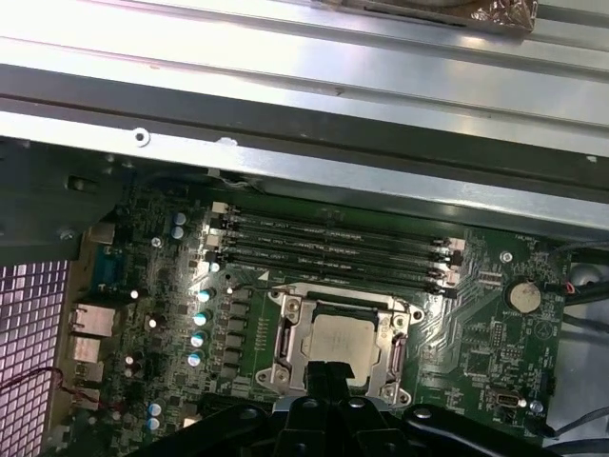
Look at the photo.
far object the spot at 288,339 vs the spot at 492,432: spot at 288,339
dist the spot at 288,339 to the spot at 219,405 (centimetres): 6
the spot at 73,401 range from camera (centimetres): 24
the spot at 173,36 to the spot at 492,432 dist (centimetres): 30
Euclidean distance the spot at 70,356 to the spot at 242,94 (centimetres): 21
